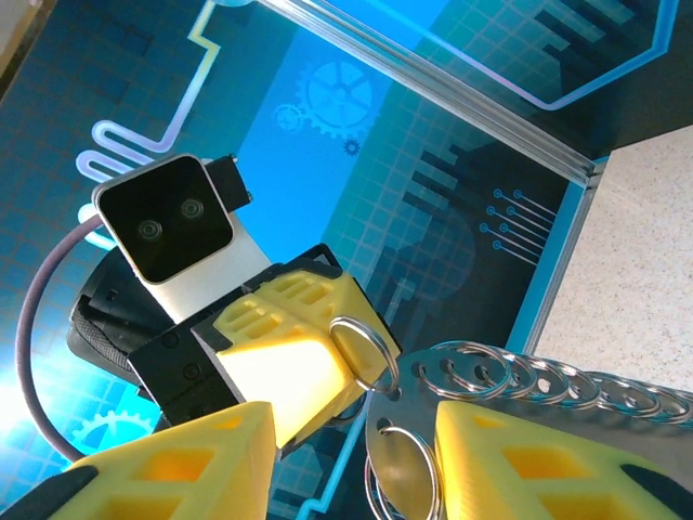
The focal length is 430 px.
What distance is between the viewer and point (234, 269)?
7.31 inches

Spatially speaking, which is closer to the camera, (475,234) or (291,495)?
(291,495)

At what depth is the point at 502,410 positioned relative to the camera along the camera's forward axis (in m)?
0.11

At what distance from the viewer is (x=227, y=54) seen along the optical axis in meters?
0.71

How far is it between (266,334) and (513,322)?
79.2 cm

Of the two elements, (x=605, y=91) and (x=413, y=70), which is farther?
(x=413, y=70)

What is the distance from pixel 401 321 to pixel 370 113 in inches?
15.07

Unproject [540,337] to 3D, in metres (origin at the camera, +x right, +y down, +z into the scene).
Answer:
(0.333, 0.126, 0.728)

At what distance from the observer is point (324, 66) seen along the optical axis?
0.75 m

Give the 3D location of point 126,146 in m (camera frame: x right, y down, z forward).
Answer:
(-0.356, -0.188, 0.674)

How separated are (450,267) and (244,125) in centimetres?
45.0

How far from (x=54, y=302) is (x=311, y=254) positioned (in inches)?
24.55

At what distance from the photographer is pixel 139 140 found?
2.226 ft

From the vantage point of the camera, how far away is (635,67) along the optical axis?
1.894 feet

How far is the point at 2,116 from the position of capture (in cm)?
63.2

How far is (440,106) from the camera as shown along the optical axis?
79.6cm

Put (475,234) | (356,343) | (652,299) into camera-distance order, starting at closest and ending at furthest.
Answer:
1. (356,343)
2. (652,299)
3. (475,234)
